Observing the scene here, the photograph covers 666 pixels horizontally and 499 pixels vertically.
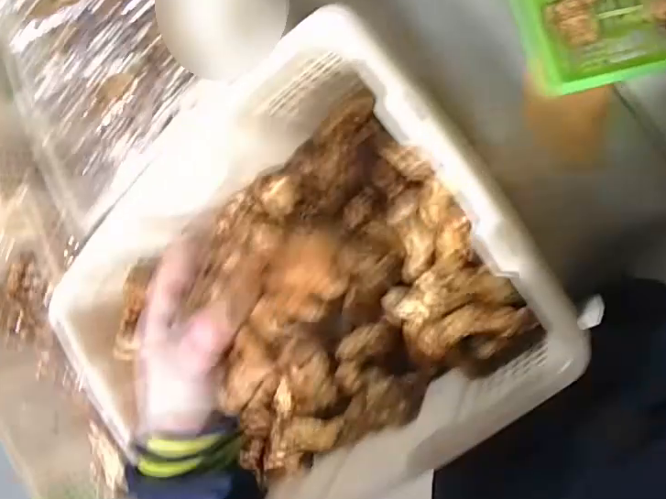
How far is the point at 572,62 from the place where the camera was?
412 mm

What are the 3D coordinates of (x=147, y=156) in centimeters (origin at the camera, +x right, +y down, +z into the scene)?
(-19.4, -8.9, 55.1)

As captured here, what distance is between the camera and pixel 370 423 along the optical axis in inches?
21.75

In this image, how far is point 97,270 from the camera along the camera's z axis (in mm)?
614

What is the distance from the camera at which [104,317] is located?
648 mm

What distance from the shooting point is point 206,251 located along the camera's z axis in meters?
0.329

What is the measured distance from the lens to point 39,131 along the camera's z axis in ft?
2.125

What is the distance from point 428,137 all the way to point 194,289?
0.197m

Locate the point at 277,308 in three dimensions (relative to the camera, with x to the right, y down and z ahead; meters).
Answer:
(-0.034, 0.035, 0.339)

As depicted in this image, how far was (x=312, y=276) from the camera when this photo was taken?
330 millimetres

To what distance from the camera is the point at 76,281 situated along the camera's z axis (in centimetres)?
60.3

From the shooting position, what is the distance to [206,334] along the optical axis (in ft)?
1.047

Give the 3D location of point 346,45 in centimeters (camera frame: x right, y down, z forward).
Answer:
(0.6, -15.9, 42.4)
